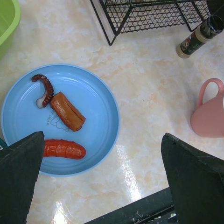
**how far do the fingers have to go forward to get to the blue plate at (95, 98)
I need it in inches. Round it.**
8 inches.

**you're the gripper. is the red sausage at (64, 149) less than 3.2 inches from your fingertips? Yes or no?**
No.

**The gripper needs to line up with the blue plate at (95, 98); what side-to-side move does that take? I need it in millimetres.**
10 millimetres to the left.

